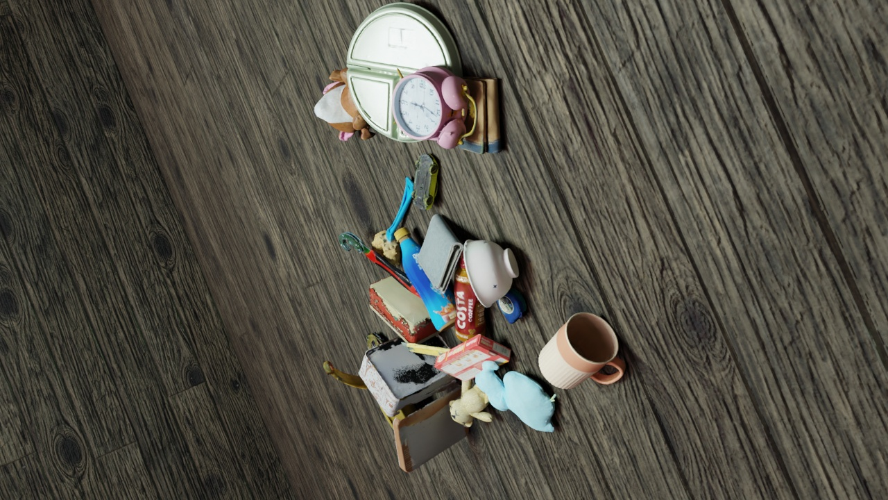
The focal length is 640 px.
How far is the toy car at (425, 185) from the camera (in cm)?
117.9
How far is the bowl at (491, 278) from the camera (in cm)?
105.6
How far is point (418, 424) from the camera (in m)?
1.254
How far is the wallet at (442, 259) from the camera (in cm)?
116.4
